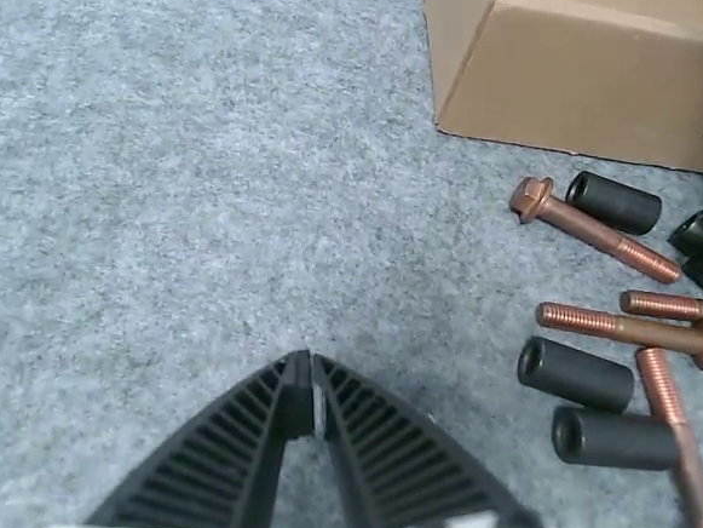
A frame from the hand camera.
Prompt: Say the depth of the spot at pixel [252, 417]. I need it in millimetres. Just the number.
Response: 104

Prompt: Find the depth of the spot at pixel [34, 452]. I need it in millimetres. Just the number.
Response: 115

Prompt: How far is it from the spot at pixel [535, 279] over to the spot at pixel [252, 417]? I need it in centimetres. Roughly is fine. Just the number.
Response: 10

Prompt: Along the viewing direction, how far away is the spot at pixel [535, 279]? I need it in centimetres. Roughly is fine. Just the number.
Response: 17

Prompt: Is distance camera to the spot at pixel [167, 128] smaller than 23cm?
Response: yes

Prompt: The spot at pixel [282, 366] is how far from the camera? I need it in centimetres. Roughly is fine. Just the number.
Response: 12

